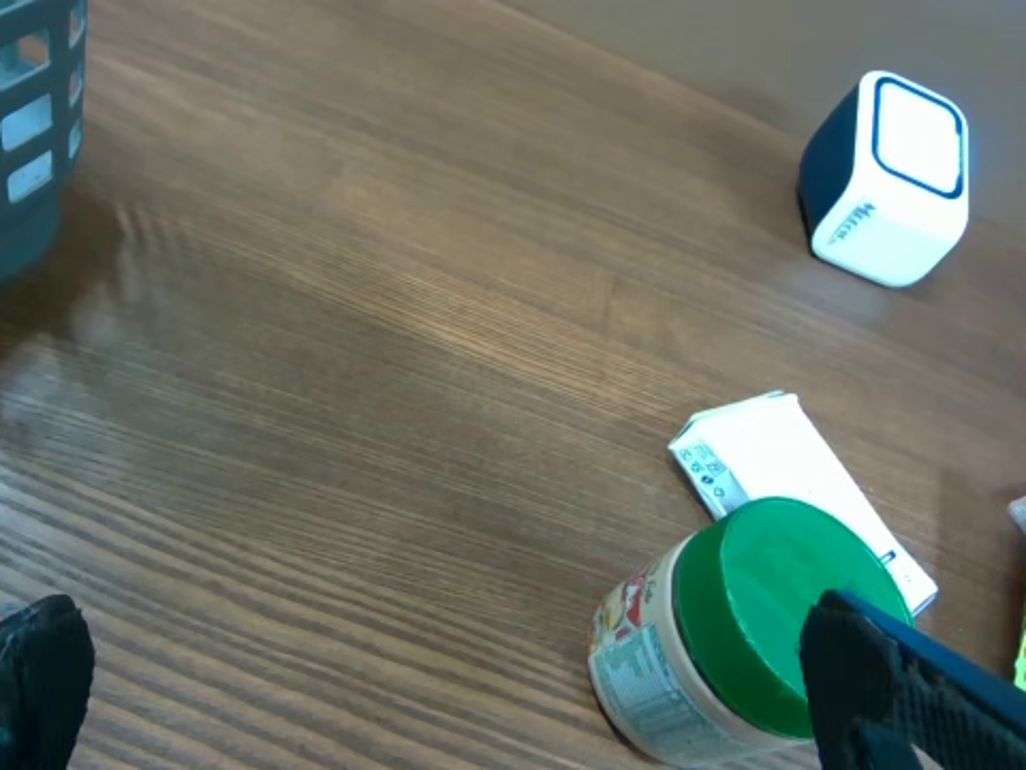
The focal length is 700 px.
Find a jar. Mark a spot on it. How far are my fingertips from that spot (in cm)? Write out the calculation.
Where the fingertips would meet: at (443, 631), depth ≈ 9.5 cm
Jar: at (693, 661), depth ≈ 19.9 cm
Ahead = object depth - fingertip depth = 19.9 - 9.5 = 10.4 cm
Right of the fingertips ≈ 7.1 cm
Down from the fingertips ≈ 4.6 cm
Total distance = √(ahead² + right² + down²) = √(10.4² + 7.1² + 4.6²) = 13.4 cm
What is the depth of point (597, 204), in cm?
43.5
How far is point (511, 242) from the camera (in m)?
0.385
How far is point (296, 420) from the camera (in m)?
0.278
